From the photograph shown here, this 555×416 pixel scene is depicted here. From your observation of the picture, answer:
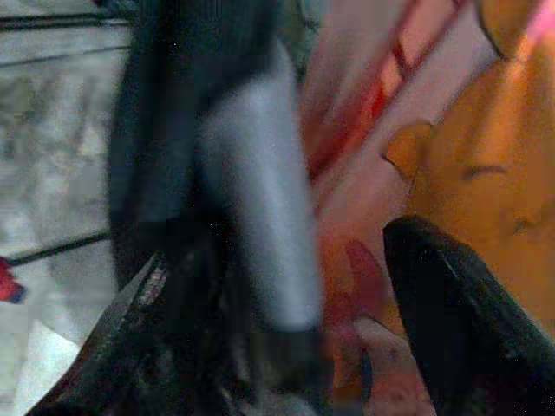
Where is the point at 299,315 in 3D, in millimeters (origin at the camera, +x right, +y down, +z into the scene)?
(6, 30, 95)

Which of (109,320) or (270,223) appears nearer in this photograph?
(109,320)

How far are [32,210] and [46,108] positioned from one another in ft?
0.939

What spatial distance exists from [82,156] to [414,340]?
36.49 inches

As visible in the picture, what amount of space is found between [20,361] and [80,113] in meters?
0.583

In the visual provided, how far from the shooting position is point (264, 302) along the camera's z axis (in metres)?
0.094

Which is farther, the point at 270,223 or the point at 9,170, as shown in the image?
the point at 9,170

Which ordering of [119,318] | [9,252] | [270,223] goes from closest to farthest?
[119,318]
[270,223]
[9,252]

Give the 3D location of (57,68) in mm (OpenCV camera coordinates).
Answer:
(-597, -371, 949)

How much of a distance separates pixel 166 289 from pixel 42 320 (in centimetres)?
77.5

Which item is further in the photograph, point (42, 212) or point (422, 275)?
point (42, 212)

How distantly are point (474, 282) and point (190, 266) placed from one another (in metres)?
0.057

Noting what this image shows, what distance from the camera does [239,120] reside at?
80 mm

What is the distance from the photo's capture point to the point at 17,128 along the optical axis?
84.7 cm

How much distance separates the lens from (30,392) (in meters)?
0.613

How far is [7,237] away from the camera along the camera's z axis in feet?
2.390

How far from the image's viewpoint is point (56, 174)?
0.816 meters

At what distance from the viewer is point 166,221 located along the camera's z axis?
9.5 centimetres

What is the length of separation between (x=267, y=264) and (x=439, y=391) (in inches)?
1.84

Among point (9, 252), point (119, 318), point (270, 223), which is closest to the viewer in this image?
point (119, 318)

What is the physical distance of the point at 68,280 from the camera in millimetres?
720

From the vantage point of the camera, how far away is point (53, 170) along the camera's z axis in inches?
32.25

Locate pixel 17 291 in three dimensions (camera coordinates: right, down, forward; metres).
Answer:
(-0.494, 0.166, 0.666)
